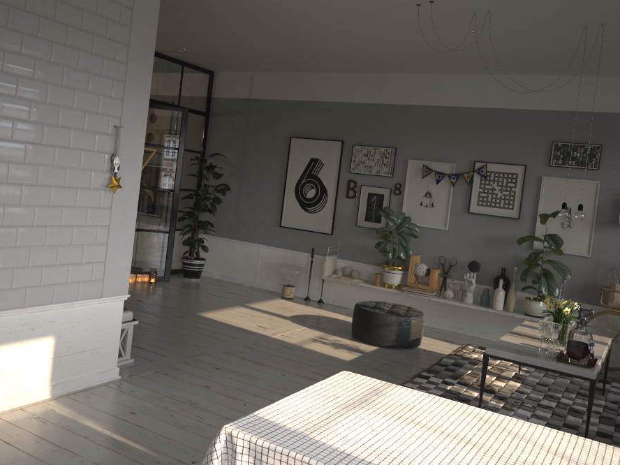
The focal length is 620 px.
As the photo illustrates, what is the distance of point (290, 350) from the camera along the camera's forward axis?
222 inches

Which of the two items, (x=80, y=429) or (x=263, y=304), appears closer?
(x=80, y=429)

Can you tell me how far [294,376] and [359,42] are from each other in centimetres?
338

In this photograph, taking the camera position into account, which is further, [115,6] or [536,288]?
[536,288]

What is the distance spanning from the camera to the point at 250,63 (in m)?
8.00

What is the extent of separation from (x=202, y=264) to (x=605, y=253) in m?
5.03

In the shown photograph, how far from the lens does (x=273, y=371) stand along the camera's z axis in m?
4.97

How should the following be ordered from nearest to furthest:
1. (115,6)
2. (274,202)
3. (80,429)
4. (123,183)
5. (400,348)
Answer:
(80,429), (115,6), (123,183), (400,348), (274,202)

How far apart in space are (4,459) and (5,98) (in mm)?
1863

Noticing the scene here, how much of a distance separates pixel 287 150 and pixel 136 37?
445cm

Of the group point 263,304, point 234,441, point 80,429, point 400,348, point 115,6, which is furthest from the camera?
point 263,304

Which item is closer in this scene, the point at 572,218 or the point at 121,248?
the point at 121,248

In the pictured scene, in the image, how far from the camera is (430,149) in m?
7.41

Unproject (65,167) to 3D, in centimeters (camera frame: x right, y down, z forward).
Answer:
(-149, -39, 372)

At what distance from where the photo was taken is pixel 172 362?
487 cm

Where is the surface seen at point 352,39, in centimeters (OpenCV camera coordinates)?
(42, -193, 609)

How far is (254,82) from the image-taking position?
8667 mm

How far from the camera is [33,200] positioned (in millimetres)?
3559

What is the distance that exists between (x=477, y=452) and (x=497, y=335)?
17.9 feet

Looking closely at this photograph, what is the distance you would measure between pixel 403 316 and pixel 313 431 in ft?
14.2

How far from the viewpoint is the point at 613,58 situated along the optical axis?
568cm

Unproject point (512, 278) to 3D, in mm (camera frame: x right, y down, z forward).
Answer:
(2260, 508, 6965)

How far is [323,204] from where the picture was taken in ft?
26.6
